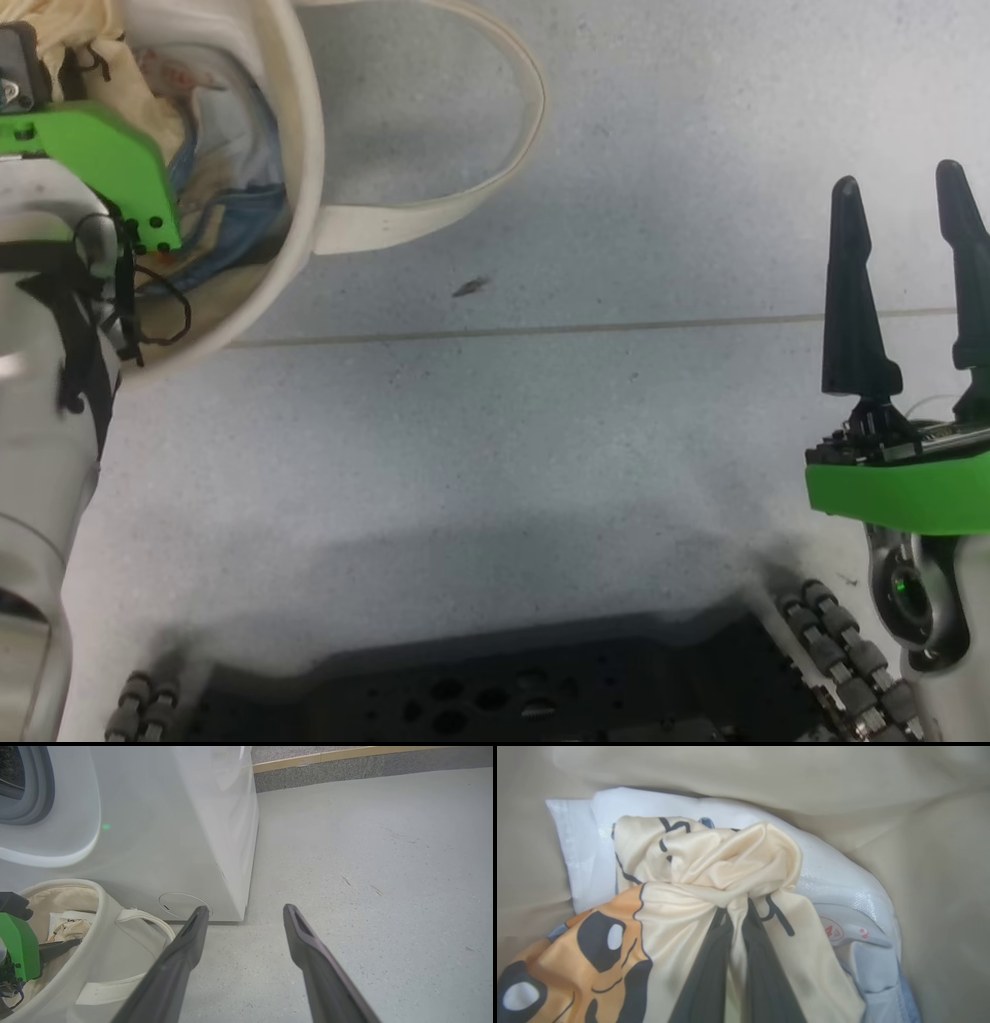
The distance from the camera to point (911, 923) is 220 mm.
From where the picture was taken, point (891, 891) is about 229 mm away.
The camera is separated from point (877, 872) by 231 mm.
Point (529, 865) appears at a camera distance of 150 mm.
Measured from the camera, point (910, 944) is 221 mm away.
Point (529, 865) and point (910, 944) sit about 401 mm from each other.
Point (530, 881) appears at a camera distance of 147 mm.
